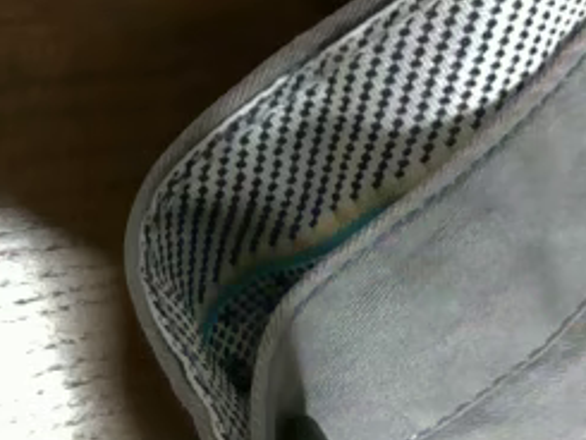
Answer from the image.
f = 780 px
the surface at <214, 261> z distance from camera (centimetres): 11
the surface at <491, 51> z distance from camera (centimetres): 11
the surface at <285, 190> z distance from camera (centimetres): 11
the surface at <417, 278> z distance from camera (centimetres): 12
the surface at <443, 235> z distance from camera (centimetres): 12
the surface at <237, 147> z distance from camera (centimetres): 10
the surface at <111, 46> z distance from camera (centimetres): 10
